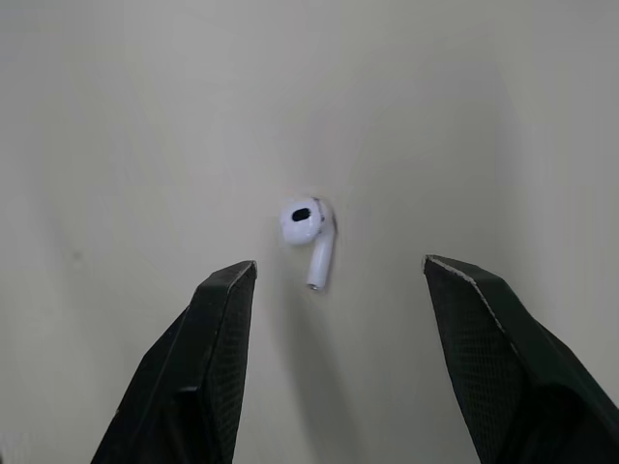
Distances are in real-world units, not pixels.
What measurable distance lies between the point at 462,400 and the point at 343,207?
0.064m

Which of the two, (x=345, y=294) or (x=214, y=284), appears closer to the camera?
(x=214, y=284)

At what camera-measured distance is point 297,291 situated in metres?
0.125

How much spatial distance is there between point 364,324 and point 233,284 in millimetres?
59

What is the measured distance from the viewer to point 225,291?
0.076 metres

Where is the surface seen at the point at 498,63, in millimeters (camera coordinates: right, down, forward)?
(57, -52, 114)

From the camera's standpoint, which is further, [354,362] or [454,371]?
[354,362]

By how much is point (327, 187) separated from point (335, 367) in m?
0.061

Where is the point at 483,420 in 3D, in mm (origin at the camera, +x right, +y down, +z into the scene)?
(32, 35, 70)

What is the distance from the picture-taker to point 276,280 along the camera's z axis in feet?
0.410

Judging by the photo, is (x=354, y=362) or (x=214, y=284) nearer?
(x=214, y=284)

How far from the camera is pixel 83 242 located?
0.434 feet

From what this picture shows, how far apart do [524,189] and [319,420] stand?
0.102 metres

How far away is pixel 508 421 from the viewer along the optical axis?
0.063m

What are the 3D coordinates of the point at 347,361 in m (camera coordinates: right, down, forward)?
(0.012, 0.042, 0.127)

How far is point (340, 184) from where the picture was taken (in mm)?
120

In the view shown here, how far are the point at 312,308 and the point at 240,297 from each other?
0.040 m

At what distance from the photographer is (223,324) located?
70 millimetres

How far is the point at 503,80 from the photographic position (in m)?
0.114

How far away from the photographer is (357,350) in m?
0.126
